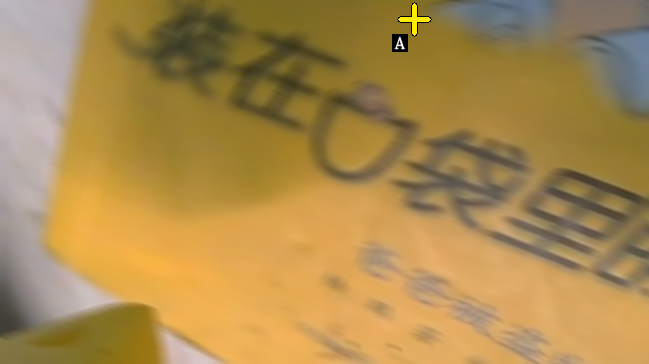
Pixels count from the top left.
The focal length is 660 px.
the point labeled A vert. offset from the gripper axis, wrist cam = 4.3cm up.
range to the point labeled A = 8.5cm.
